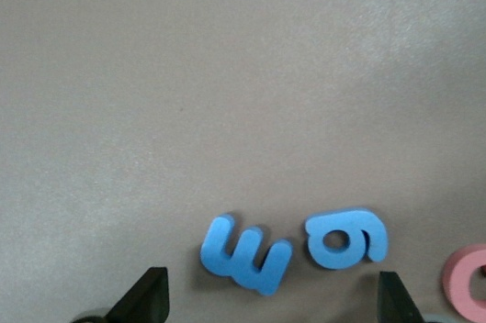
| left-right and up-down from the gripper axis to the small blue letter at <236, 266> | left: 1.5 cm, up: 1.6 cm |
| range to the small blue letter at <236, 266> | 14.9 cm |
